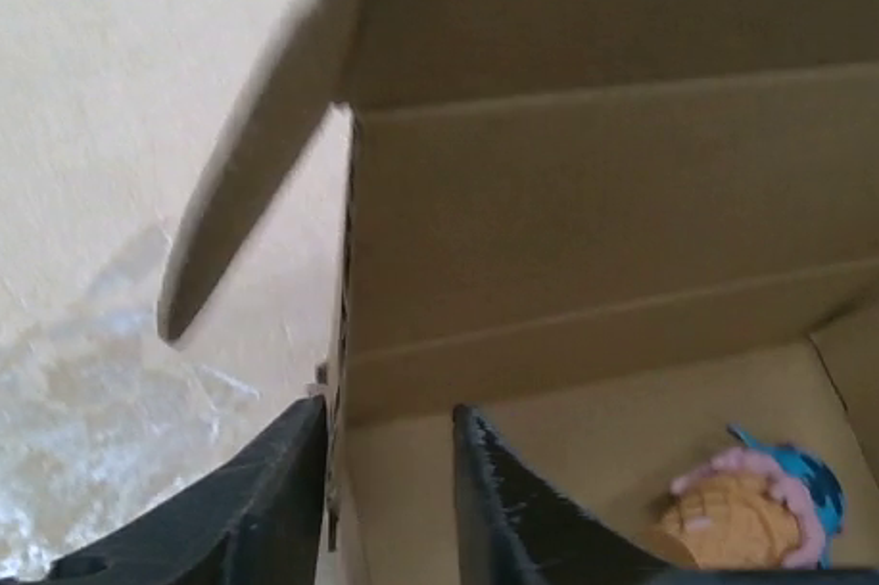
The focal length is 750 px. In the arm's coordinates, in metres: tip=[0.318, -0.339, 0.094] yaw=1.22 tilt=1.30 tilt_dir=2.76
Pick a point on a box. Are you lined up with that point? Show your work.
Box: at (689, 93)
Spot straight below the gripper: (374, 500)
Gap right in the picture ~ 0.043 m
Gap up in the picture ~ 0.037 m
Picture right, in the arm's axes = (cos(yaw), sin(yaw)) = (cos(1.22), sin(1.22)) = (0.344, 0.939)
Picture up, in the arm's axes = (-sin(yaw), cos(yaw)) = (-0.939, 0.344)
Move = gap right * picture right + gap up * picture up = 0.043 * (0.344, 0.939) + 0.037 * (-0.939, 0.344) = (-0.020, 0.053) m
Goal = tip + move = (0.318, -0.339) + (-0.020, 0.053) = (0.298, -0.286) m
Length of the move = sqrt((-0.020)**2 + 0.053**2) = 0.057 m
Lined up (within 0.02 m)? 0.057 >= 0.02, so no
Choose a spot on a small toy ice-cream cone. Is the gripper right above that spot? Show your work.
Small toy ice-cream cone: at (722, 524)
Spot straight below the gripper: (374, 500)
Gap right in the picture ~ 0.091 m
Gap up in the picture ~ -0.010 m
Picture right, in the arm's axes = (cos(yaw), sin(yaw)) = (cos(1.22), sin(1.22)) = (0.344, 0.939)
Picture up, in the arm's axes = (-sin(yaw), cos(yaw)) = (-0.939, 0.344)
Move = gap right * picture right + gap up * picture up = 0.091 * (0.344, 0.939) + (-0.010) * (-0.939, 0.344) = (0.041, 0.082) m
Goal = tip + move = (0.318, -0.339) + (0.041, 0.082) = (0.359, -0.257) m
Length of the move = sqrt(0.041**2 + 0.082**2) = 0.092 m
Lined up (within 0.02 m)? 0.092 >= 0.02, so no
